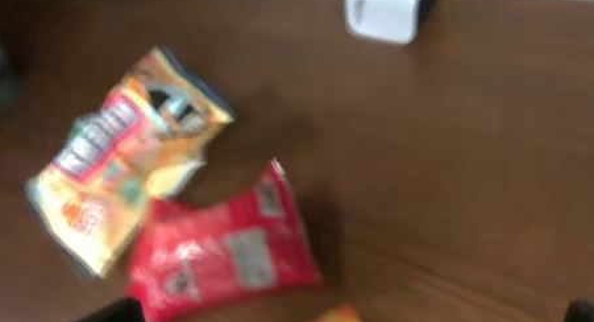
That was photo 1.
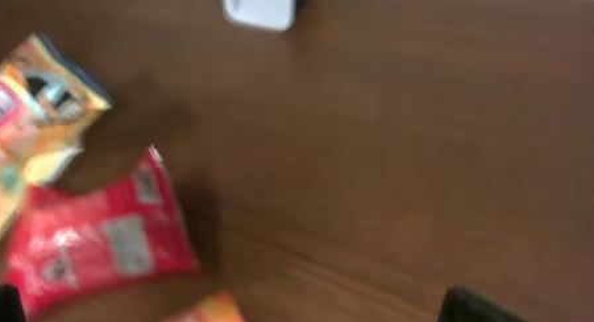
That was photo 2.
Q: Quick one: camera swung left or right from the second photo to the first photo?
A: left
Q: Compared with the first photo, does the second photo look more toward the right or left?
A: right
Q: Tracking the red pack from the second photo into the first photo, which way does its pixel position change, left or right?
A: right
